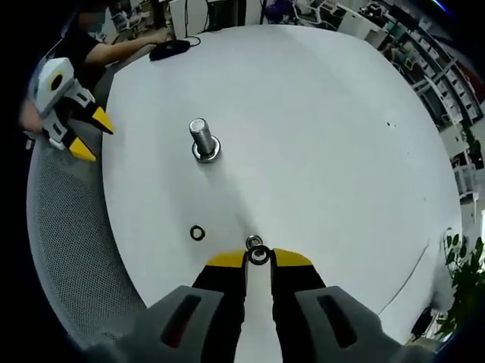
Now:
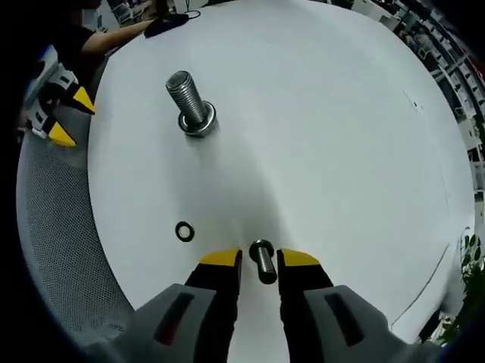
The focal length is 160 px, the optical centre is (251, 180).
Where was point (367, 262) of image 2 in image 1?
[341, 258]
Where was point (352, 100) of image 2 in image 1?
[328, 129]
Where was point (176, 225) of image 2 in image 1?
[190, 228]
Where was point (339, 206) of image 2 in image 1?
[313, 214]
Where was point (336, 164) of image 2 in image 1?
[312, 183]
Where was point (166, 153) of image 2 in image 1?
[180, 174]
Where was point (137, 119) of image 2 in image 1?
[152, 143]
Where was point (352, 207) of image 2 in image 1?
[325, 215]
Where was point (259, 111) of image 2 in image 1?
[253, 143]
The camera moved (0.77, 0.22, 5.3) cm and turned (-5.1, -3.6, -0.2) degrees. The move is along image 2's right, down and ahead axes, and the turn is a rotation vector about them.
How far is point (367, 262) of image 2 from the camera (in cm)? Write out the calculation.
In image 1: (341, 258)
Lens distortion: too large to triangulate
Depth by eye ≈ 12.7 cm
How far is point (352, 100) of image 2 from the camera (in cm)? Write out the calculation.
In image 1: (328, 129)
Lens distortion: too large to triangulate
Depth by eye ≈ 15.9 cm
